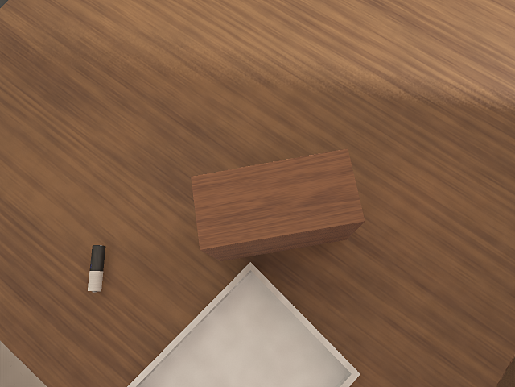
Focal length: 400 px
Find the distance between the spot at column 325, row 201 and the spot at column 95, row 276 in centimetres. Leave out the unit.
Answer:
27
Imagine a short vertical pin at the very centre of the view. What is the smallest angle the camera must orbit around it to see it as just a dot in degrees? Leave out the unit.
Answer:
15
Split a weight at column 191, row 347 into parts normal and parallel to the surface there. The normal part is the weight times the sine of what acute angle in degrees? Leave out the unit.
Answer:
90
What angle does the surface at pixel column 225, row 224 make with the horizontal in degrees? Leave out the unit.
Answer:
0
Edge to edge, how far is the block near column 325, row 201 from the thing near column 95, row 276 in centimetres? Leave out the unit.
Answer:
13
